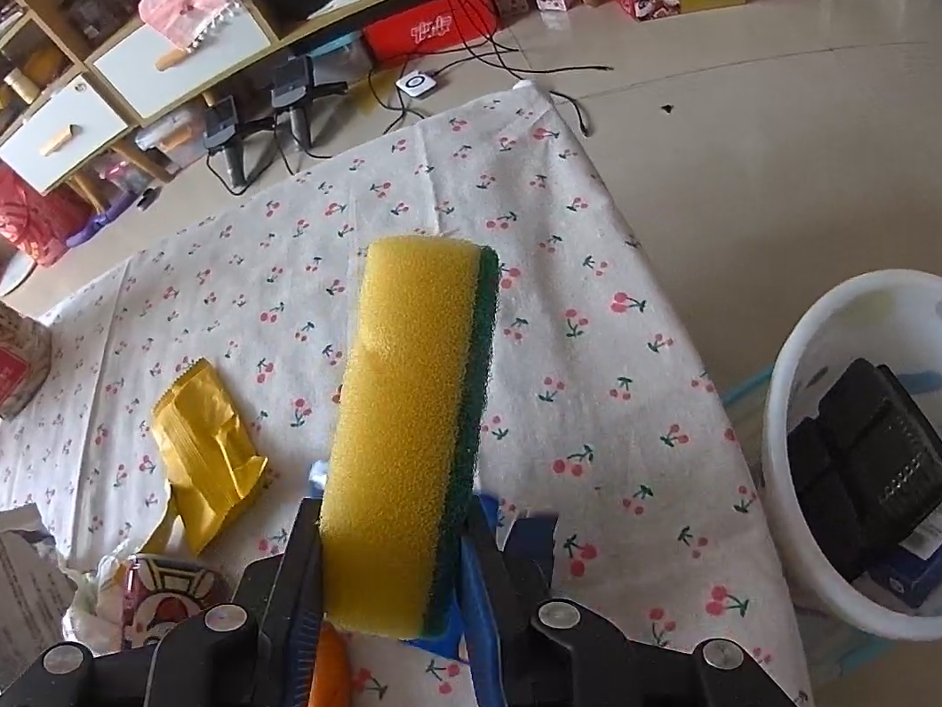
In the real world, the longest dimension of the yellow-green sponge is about 8cm.
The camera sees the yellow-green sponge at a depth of 10cm.
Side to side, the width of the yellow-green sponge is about 3cm.
